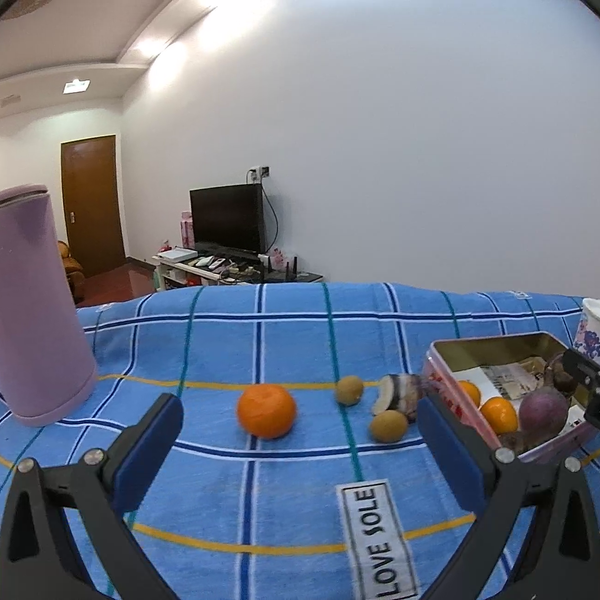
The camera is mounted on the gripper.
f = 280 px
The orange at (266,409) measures 4.6 cm across.
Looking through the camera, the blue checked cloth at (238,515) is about 14.6 cm away.
